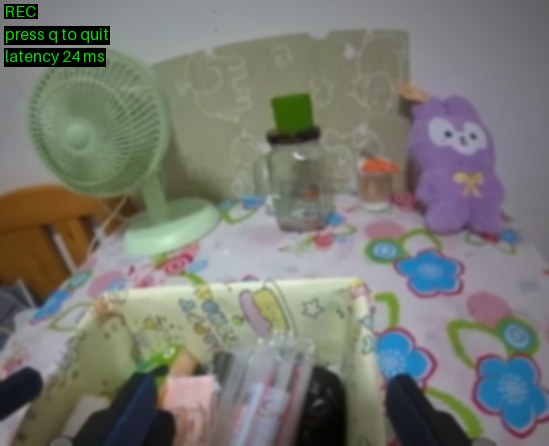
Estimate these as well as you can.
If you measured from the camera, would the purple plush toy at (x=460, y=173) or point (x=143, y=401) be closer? point (x=143, y=401)
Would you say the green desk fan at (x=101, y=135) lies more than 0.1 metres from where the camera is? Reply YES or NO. YES
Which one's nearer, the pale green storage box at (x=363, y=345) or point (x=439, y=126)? the pale green storage box at (x=363, y=345)
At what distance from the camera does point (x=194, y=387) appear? roughly 0.179 metres
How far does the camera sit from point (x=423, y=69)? roughly 0.455 metres
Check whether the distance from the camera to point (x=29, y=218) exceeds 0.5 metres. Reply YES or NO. YES
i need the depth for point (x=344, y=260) roughly 0.390 metres
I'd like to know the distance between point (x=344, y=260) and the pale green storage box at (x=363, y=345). roughly 0.242 metres
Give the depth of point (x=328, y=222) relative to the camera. roughly 0.476 metres
